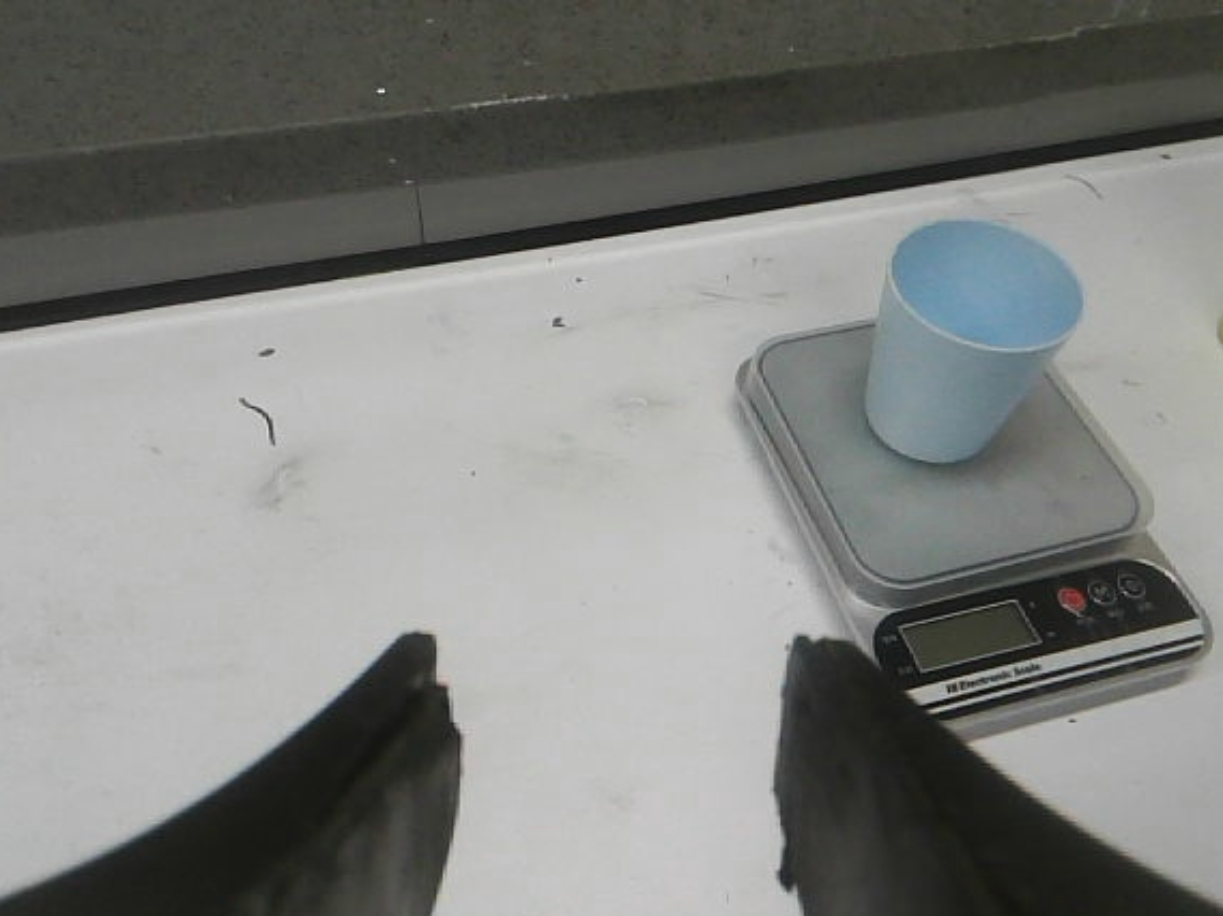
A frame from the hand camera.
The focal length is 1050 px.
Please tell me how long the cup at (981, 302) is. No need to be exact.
around 0.10 m
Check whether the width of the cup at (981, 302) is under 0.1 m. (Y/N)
Y
